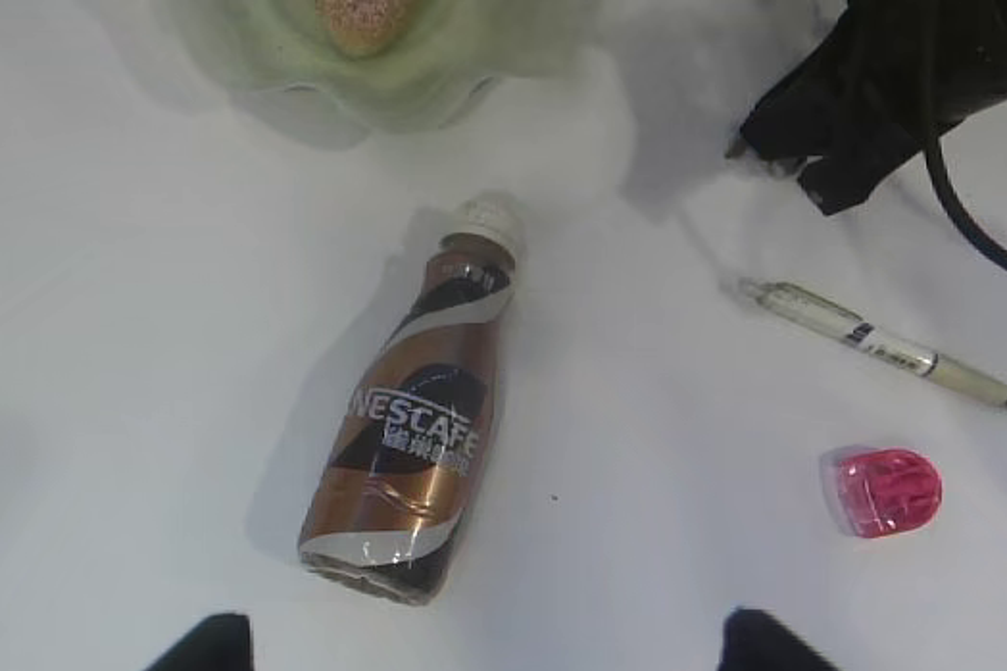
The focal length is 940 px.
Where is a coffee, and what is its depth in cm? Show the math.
Position in the image: (414, 433)
Edge pixels: (366, 371), (495, 421)
Span in the image = sqrt((495 - 366)^2 + (421 - 371)^2) = 138 px
Real span ≈ 5.4 cm
Distance = focal length * real span / span in the image = 940 * 5.4 / 138 = 36.8 cm
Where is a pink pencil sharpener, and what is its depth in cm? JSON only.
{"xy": [886, 491], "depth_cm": 41.8}
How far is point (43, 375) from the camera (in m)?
0.392
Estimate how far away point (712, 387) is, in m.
0.432
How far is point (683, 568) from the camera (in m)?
0.414
